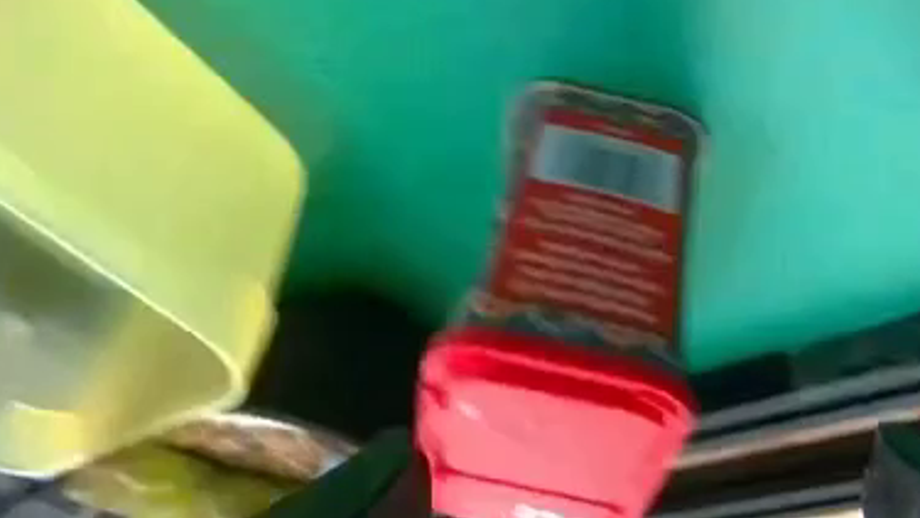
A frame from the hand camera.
0.49 in forward along the gripper axis — would that still leave it short of the red lid? Write 1 for yes and 0 for no.

1

Work out how far left or right the red lid is from the claw.

Left by 0.5 in.

